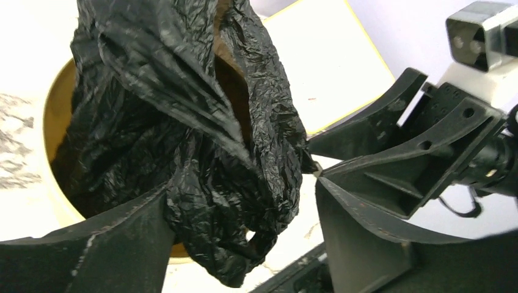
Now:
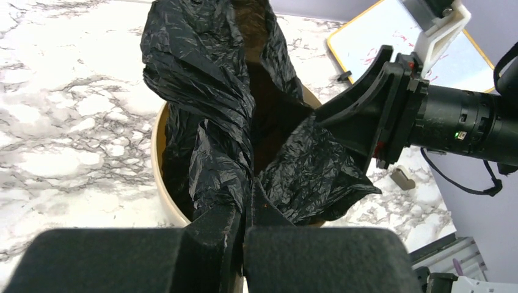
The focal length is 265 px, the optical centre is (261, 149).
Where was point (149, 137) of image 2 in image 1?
[31, 125]
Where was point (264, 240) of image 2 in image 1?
on the gripper
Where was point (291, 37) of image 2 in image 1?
hidden
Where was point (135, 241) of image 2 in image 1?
on the gripper
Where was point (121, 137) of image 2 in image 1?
out of view
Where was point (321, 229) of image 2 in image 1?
on the gripper
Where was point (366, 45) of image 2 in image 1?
[286, 41]
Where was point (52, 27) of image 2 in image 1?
out of view
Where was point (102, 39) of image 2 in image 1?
out of view
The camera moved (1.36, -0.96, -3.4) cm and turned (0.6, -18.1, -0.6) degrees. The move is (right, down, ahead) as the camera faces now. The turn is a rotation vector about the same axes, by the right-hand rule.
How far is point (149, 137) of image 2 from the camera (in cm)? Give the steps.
Match in image 1: (31, 125)
Lens distortion: small
Without the rotation = (31, 125) rotated by (-0.6, 18.1, 0.6) degrees = (150, 130)
Parallax in y = 130 - 137 = -7 px, too small to triangulate
Estimated depth ~ 50.5 cm
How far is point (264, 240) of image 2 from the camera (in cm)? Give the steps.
Match in image 1: it moves with the camera, so can't triangulate
Estimated depth ~ 3.3 cm
